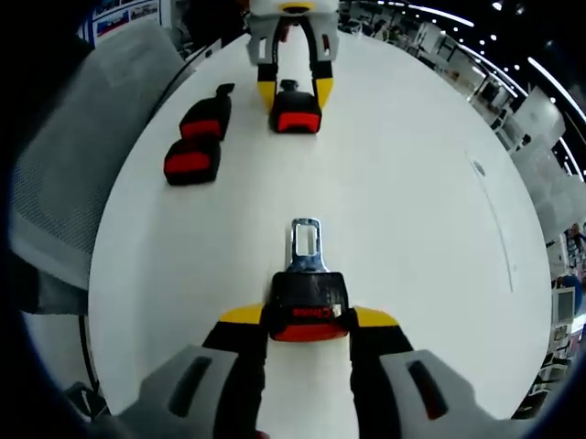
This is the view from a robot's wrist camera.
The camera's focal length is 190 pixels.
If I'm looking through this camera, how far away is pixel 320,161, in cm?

Pixel 320,161 sits about 18.9 cm away.

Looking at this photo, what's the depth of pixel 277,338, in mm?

Approximately 101 mm.

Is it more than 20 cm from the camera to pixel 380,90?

yes

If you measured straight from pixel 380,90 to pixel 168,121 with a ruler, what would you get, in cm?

About 39.4 cm apart.

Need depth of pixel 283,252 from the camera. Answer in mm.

I'd say 146 mm.

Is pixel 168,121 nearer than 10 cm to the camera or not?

no

